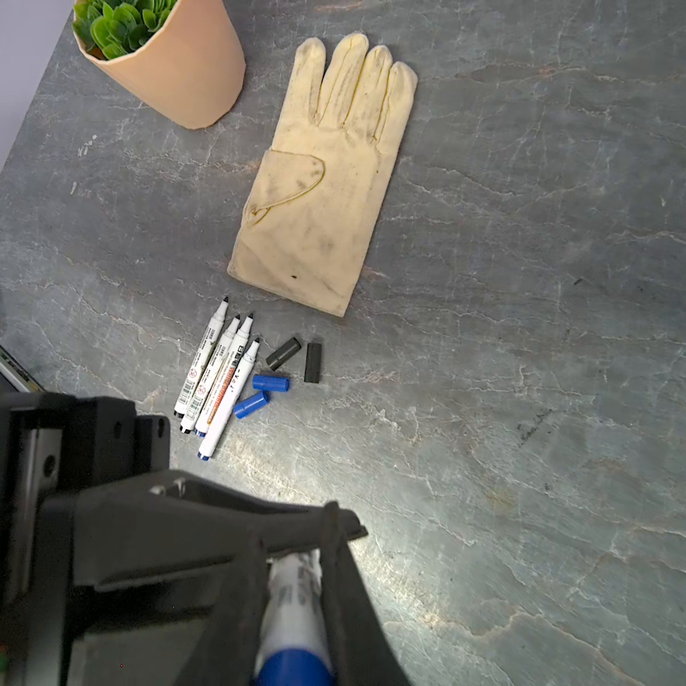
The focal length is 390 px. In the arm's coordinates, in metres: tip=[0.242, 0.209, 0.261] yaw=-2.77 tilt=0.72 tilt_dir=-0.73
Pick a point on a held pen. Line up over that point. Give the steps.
Held pen: pixel (292, 593)
Where the gripper would land: (308, 527)
Offset right in the picture ≈ 0.008 m (as if seen from straight overhead; perspective puts the point's pixel left of the landing spot)
Offset up in the picture ≈ -0.001 m
Picture right, in the arm's axes = (cos(yaw), sin(yaw)) = (cos(-2.77), sin(-2.77)) = (-0.932, -0.363)
Picture up, in the arm's axes = (-sin(yaw), cos(yaw)) = (0.363, -0.932)
Move = offset right · picture right + offset up · picture up = 0.008 · (-0.932, -0.363) + (-0.001) · (0.363, -0.932) = (-0.008, -0.002) m
Target = tip + move = (0.242, 0.209) + (-0.008, -0.002) = (0.234, 0.207) m
Length of the move = √((-0.008)² + (-0.002)²) = 0.008 m
Lined up before the move (within 0.02 m)? 0.008 < 0.02, so yes
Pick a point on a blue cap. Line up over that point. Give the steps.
Blue cap: pixel (292, 662)
Where the gripper would land: (308, 527)
Offset right in the picture ≈ 0.014 m (as if seen from straight overhead; perspective puts the point's pixel left of the landing spot)
Offset up in the picture ≈ -0.003 m
Picture right, in the arm's axes = (cos(yaw), sin(yaw)) = (cos(-2.77), sin(-2.77)) = (-0.932, -0.363)
Picture up, in the arm's axes = (-sin(yaw), cos(yaw)) = (0.363, -0.932)
Move = offset right · picture right + offset up · picture up = 0.014 · (-0.932, -0.363) + (-0.003) · (0.363, -0.932) = (-0.014, -0.002) m
Target = tip + move = (0.242, 0.209) + (-0.014, -0.002) = (0.228, 0.207) m
Length of the move = √((-0.014)² + (-0.002)²) = 0.014 m
Lined up before the move (within 0.02 m)? 0.014 < 0.02, so yes
